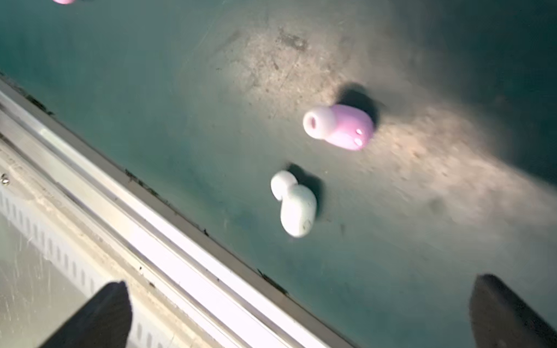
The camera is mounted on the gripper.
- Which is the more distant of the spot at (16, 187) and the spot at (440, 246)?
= spot at (16, 187)
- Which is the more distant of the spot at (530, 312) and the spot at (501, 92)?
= spot at (501, 92)
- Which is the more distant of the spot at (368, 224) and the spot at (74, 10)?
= spot at (74, 10)
